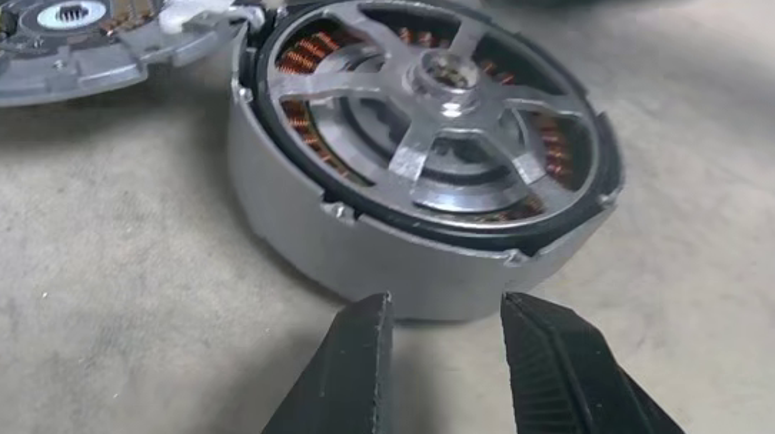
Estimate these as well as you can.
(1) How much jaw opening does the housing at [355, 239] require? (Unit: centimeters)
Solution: 8.3 cm
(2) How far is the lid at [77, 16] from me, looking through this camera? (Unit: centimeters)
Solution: 12.7 cm
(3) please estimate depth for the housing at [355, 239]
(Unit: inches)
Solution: 3.9 in
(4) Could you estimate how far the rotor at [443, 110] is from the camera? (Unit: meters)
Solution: 0.117 m
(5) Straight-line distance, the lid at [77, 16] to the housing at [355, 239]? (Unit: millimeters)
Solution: 87 mm
